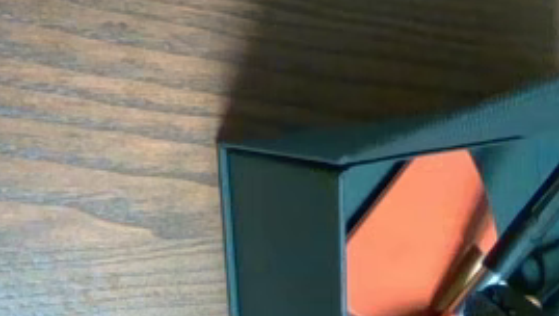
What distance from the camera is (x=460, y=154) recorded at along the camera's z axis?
0.313 m

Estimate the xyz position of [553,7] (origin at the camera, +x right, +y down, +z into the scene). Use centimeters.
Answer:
(14.4, -8.0, 36.4)

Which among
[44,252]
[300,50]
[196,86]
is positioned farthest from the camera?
[300,50]

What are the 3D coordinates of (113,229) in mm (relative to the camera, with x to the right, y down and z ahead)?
(-61, 26, 246)

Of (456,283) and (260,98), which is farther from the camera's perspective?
(456,283)

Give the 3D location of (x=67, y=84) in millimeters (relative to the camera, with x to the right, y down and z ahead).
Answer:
(-75, -26, 232)

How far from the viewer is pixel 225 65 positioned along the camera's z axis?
26.4 centimetres

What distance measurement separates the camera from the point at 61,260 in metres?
0.237

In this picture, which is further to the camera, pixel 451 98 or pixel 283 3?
pixel 451 98

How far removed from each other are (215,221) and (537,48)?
200mm

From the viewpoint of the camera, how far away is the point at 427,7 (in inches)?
12.49

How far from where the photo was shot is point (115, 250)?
24.7 cm

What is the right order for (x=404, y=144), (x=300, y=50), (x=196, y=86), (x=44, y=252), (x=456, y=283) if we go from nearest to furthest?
1. (x=404, y=144)
2. (x=44, y=252)
3. (x=196, y=86)
4. (x=300, y=50)
5. (x=456, y=283)

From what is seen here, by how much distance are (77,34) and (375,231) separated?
14.6 centimetres

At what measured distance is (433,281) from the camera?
30.9 centimetres

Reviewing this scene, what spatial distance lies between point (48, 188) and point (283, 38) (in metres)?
0.111

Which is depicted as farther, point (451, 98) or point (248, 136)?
point (451, 98)

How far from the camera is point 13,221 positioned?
0.226 metres

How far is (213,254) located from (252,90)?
0.067 metres

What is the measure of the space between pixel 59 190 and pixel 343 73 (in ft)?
0.428

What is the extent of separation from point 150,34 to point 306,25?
0.070 metres

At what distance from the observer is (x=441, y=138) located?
0.211 meters

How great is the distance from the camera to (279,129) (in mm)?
279
